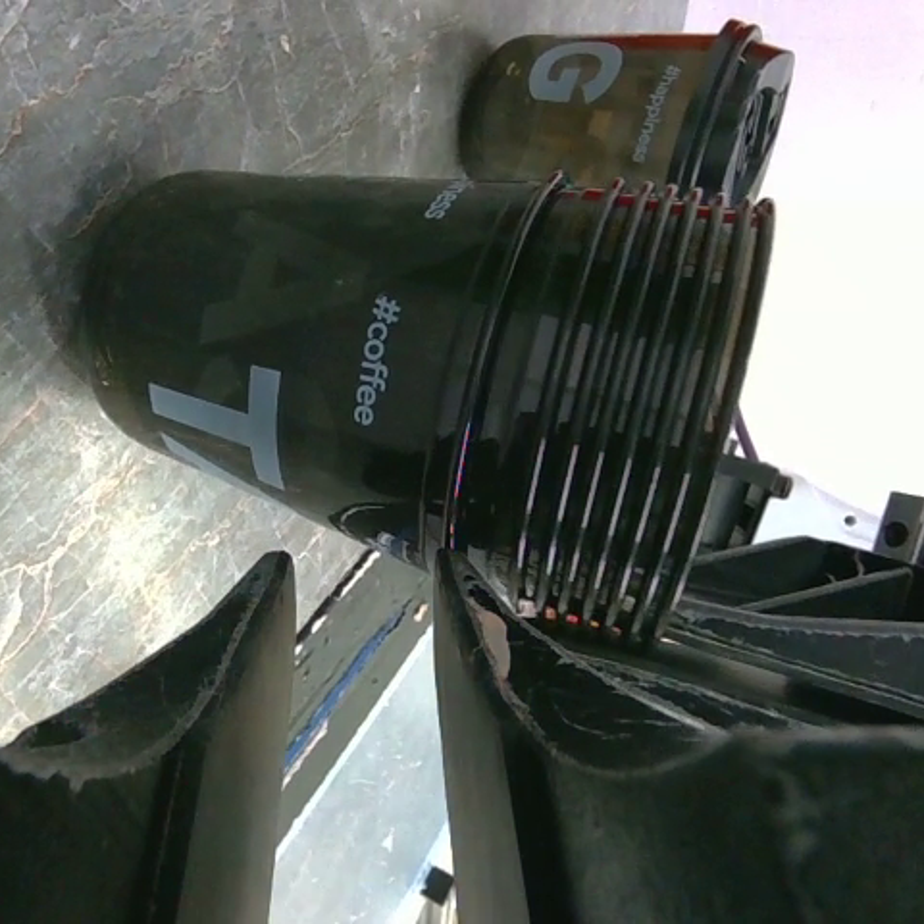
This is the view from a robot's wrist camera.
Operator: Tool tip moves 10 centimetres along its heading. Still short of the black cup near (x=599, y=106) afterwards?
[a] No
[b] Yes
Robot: [b]
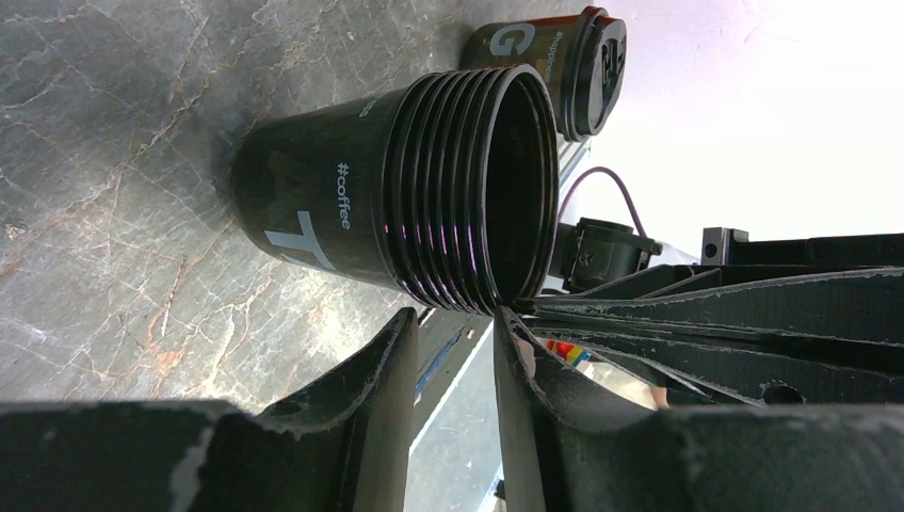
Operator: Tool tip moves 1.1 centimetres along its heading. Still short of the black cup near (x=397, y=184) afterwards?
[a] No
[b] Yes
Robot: [b]
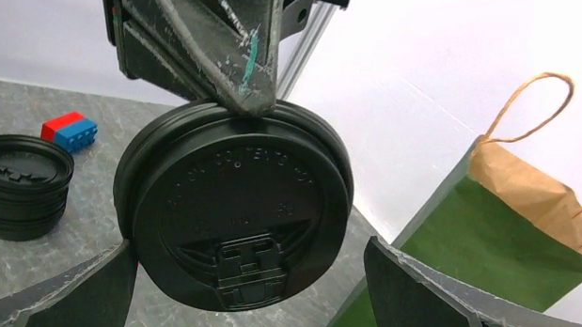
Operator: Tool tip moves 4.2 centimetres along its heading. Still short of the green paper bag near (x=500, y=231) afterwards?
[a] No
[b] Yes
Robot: [b]
